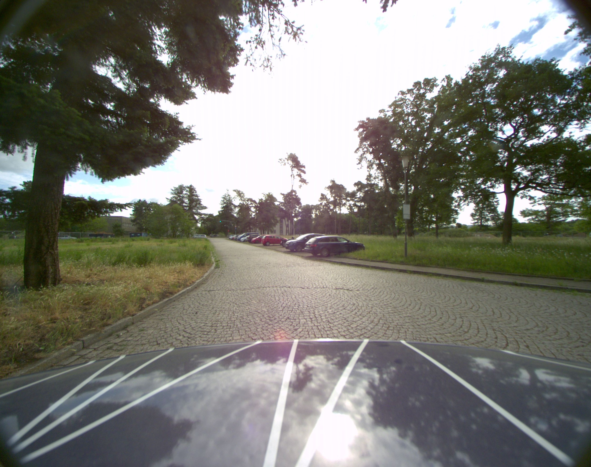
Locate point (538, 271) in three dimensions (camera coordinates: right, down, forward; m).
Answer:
(8.83, 1.31, 7.58)

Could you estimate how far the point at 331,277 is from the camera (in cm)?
773

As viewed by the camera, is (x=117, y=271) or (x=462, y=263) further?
(x=462, y=263)

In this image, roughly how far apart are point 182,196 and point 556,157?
8621 cm

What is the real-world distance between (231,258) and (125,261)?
6.29 metres

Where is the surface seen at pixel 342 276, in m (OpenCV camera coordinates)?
(1.75, 1.55, 7.98)

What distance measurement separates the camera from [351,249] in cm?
1495

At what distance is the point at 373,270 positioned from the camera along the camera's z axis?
31.8 feet

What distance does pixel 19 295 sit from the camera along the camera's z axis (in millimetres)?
4119

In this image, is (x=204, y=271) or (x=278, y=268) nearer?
(x=204, y=271)

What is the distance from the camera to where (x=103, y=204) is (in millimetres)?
5553

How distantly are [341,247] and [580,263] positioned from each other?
10162 mm

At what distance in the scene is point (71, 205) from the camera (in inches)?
203

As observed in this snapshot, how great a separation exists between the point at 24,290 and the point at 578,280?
14.7m

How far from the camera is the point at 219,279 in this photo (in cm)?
787

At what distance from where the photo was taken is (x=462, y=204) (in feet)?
71.5

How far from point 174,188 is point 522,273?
90.8 m

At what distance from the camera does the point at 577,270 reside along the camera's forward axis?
7.18 m

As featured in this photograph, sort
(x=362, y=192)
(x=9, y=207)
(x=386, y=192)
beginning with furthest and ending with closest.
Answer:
1. (x=362, y=192)
2. (x=386, y=192)
3. (x=9, y=207)

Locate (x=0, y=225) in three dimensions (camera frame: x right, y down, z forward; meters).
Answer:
(-6.18, -0.21, 4.33)

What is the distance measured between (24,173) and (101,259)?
18.5 ft

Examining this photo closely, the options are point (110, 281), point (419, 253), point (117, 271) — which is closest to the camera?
point (110, 281)
